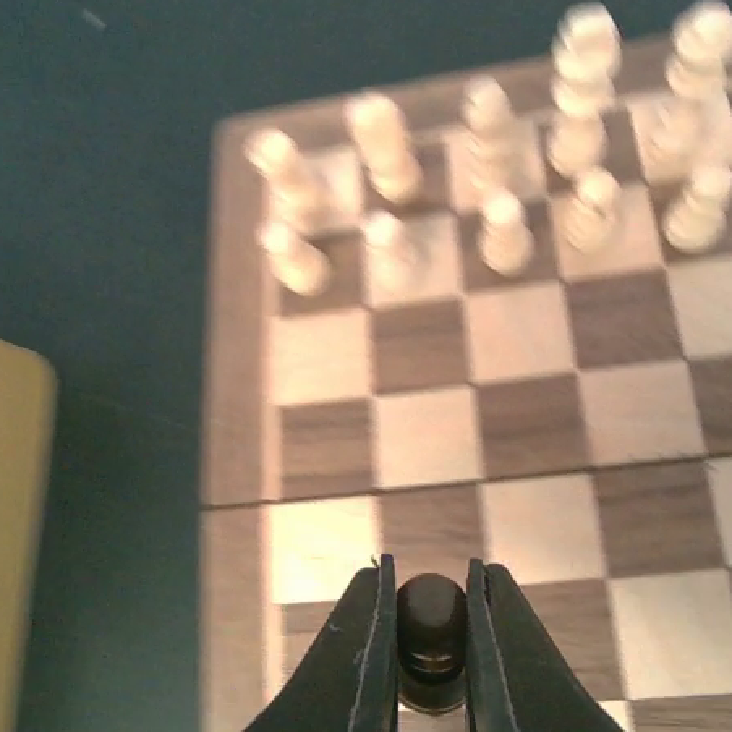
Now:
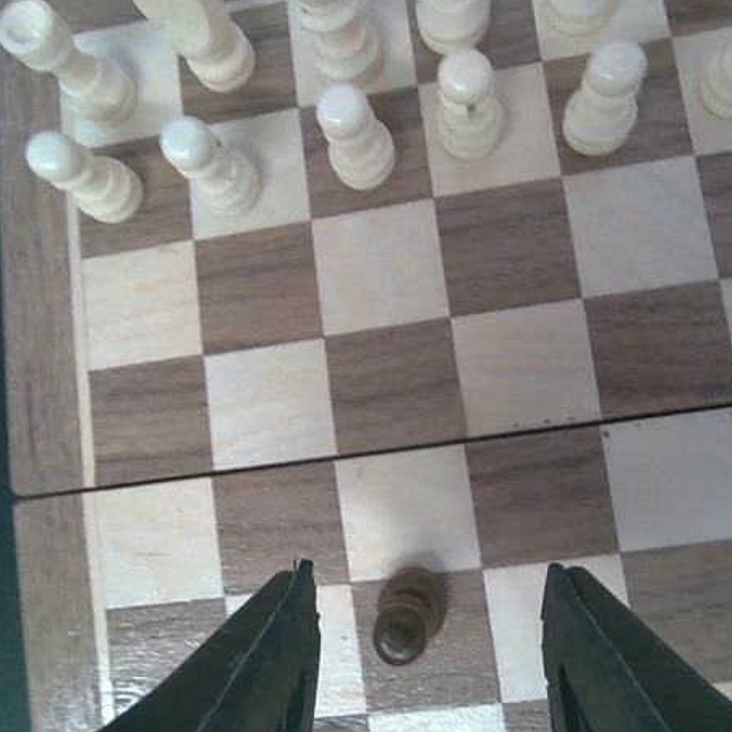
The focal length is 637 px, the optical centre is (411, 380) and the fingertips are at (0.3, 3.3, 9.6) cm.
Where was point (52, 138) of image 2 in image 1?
[282, 228]
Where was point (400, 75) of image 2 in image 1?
[534, 190]
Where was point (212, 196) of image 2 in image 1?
[388, 275]
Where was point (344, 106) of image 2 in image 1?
[506, 206]
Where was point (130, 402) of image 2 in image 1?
[309, 432]
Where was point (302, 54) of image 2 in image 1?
[459, 175]
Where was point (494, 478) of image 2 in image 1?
[616, 501]
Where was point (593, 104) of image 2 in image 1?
[693, 212]
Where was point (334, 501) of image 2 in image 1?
[480, 517]
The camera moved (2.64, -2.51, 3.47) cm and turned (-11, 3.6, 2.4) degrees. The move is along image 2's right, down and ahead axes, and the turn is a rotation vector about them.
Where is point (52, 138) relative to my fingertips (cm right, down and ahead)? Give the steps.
Match in image 1: (282, 228)
Lens distortion: small
With the camera's turn undone = (282, 228) rotated by (11, -3.6, -2.4) degrees = (220, 94)
Parallax in x = 220 − 52 = 168 px
Pixels from centre = 220 − 411 = -191 px
Depth = (focal length × move right − pixels from centre × move ahead) / parallax = (637 × 2.64 − (-191) × 3.47) / 168 = (1681.68 − (-662.77)) / 168 = 2344.45 / 168 = 14.0 cm
Right of the camera = (x − centre x) × depth / focal length = (52 − 411) × 14.0 / 637 = -7.9 cm
Down from the camera = (y − centre y) × depth / focal length = (138 − 380) × 14.0 / 637 = -5.3 cm
From the fingertips = (right, down, depth) − fingertips = (-7.9, -5.3, 14.0) − (0.3, 3.3, 9.6) = (-8.2, -8.6, 4.4) cm
Would the fingertips close on that exact spot? no
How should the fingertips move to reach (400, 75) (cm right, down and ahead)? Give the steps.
Match in image 1: (534, 190)
Lens distortion: small
With the camera's turn undone = (534, 190) rotated by (11, -3.6, -2.4) degrees = (490, 45)
Parallax in x = 490 − 400 = 90 px
Pixels from centre = 490 − 411 = 79 px
Depth = (focal length × move right − pixels from centre × move ahead) / parallax = (637 × 2.64 − 79 × 3.47) / 90 = (1681.68 − 274.13) / 90 = 1407.55 / 90 = 15.6 cm
Right of the camera = (x − centre x) × depth / focal length = (400 − 411) × 15.6 / 637 = -0.3 cm
Down from the camera = (y − centre y) × depth / focal length = (75 − 380) × 15.6 / 637 = -7.5 cm
From the fingertips = (right, down, depth) − fingertips = (-0.3, -7.5, 15.6) − (0.3, 3.3, 9.6) = (-0.6, -10.8, 6.0) cm
Would the fingertips close on that exact spot? no
